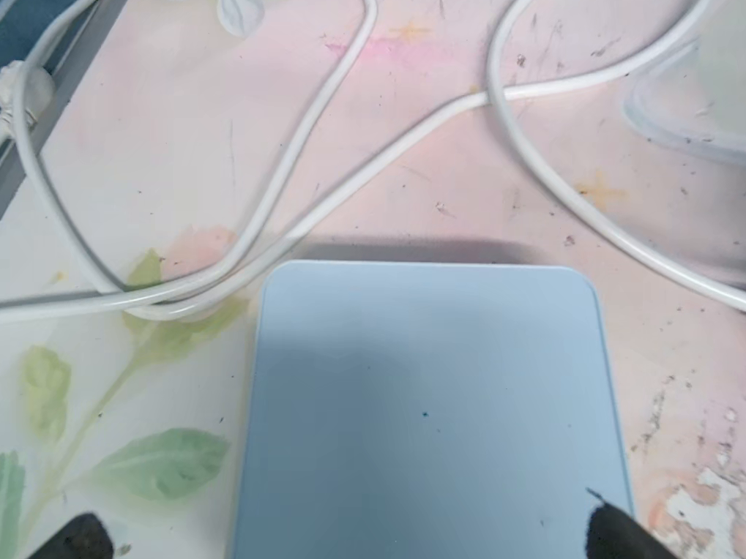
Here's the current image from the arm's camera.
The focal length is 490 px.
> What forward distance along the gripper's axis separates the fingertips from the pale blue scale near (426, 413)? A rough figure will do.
around 61 millimetres
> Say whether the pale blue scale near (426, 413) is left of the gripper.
no
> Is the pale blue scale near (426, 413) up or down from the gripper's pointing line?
down
